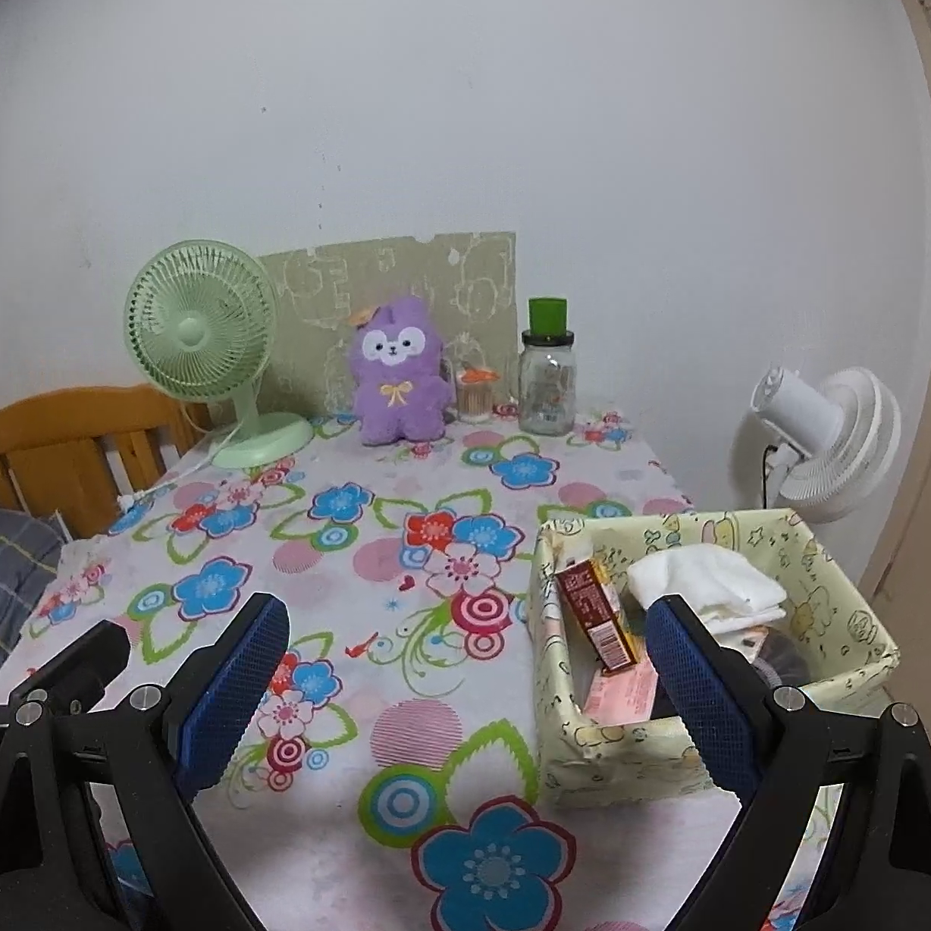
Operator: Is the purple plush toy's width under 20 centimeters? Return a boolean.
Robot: True
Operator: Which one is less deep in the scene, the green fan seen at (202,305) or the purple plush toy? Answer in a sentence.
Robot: In this photo, of the green fan seen at (202,305) and the purple plush toy, the one closer to the camera is the green fan.
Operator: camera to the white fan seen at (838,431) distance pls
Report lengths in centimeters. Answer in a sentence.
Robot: Relative to the camera, the white fan seen at (838,431) sits at a depth of 58.6 centimeters.
